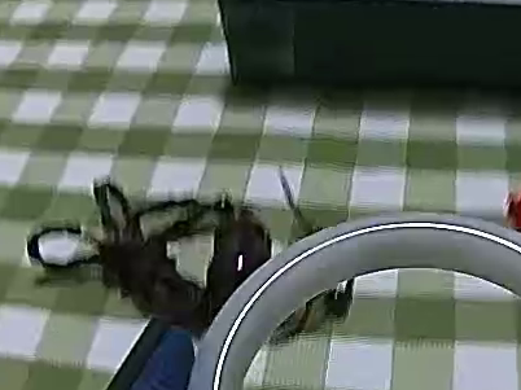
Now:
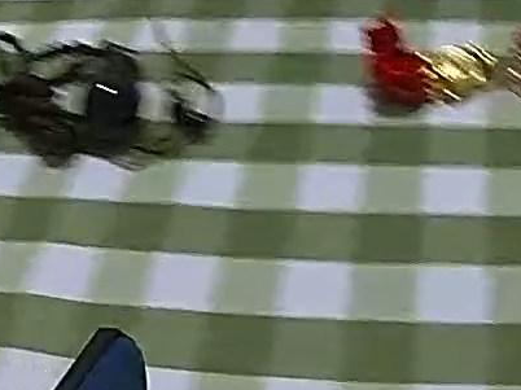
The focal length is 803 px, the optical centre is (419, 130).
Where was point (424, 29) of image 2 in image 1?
out of view
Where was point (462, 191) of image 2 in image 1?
out of view
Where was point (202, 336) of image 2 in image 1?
out of view
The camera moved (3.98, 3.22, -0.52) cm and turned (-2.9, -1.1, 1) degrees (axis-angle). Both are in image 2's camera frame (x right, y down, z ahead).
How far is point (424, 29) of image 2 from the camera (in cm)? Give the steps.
Same point in image 1: out of view, so can't triangulate
Estimated depth ≈ 22.6 cm
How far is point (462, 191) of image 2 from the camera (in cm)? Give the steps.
Same point in image 1: out of view, so can't triangulate
Estimated depth ≈ 18.2 cm
